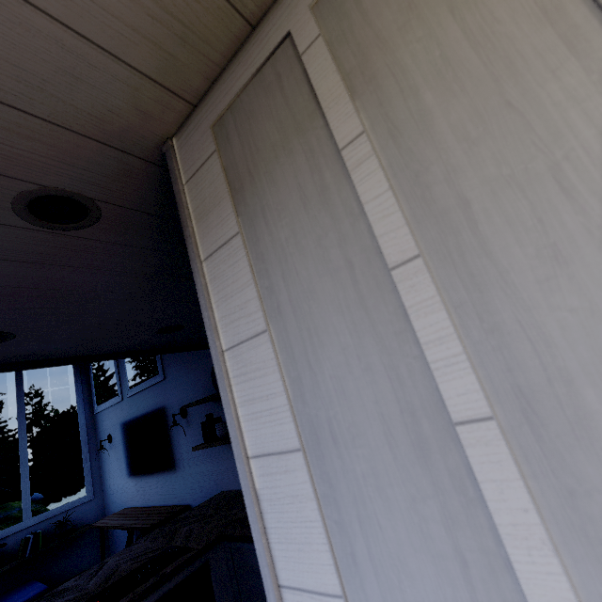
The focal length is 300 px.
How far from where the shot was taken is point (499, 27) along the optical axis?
1.22ft

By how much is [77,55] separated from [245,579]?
111 inches

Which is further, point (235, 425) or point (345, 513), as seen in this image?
point (235, 425)

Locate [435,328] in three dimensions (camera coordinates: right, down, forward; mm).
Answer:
(179, 37, 401)

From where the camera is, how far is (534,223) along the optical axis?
1.14 ft

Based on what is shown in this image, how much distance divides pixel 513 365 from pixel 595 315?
0.31 feet

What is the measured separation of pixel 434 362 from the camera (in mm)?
400

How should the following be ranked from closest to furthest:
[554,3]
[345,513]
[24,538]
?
[554,3] < [345,513] < [24,538]

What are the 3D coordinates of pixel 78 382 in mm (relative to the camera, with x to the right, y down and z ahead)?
(-4071, 1489, 5508)

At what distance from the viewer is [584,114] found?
32cm

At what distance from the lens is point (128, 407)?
4719mm

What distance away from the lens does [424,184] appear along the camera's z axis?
42 cm

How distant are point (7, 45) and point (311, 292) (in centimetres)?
70

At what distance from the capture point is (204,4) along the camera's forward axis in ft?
1.86

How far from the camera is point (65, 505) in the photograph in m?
4.75

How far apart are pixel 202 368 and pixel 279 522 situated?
3.30m

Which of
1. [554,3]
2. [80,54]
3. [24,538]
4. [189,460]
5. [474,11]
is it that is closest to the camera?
[554,3]

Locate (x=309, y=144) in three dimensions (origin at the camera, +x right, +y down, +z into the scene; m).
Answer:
(0.02, -0.28, 0.54)

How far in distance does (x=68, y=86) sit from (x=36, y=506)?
59236 mm

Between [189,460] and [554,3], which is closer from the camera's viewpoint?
[554,3]

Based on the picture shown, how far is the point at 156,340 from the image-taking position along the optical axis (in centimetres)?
258

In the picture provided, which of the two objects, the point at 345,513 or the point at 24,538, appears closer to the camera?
the point at 345,513

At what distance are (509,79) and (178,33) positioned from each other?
23.8 inches
